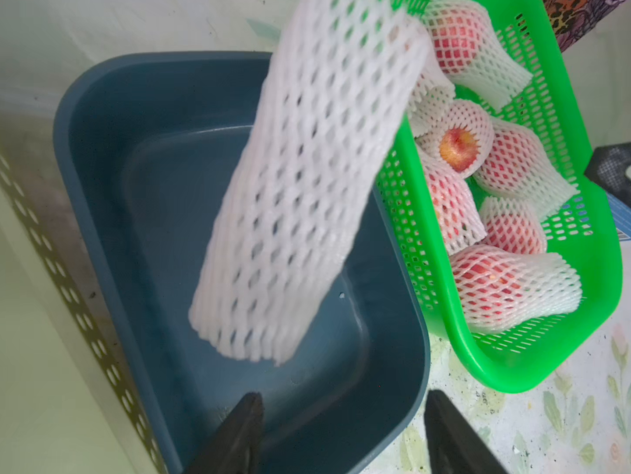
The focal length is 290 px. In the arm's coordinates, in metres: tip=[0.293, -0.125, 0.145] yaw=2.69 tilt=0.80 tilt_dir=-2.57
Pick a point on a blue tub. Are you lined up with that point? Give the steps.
Blue tub: at (140, 193)
Where the gripper would land, going straight down: (259, 350)
Offset right in the image ≈ -0.083 m
Offset up in the image ≈ 0.101 m
Image right, in the arm's axes = (cos(yaw), sin(yaw)) = (cos(2.69), sin(2.69)) = (-0.900, 0.436)
Image up, in the arm's axes = (-sin(yaw), cos(yaw)) = (-0.436, -0.900)
Move = offset right × image right + offset up × image up = -0.083 × (-0.900, 0.436) + 0.101 × (-0.436, -0.900) = (0.031, -0.127) m
Goal = tip + move = (0.293, -0.125) + (0.031, -0.127) = (0.324, -0.252) m
Distance to move = √(0.031² + (-0.127)²) = 0.131 m
Lined up (within 0.02 m)? 0.131 ≥ 0.02, so no
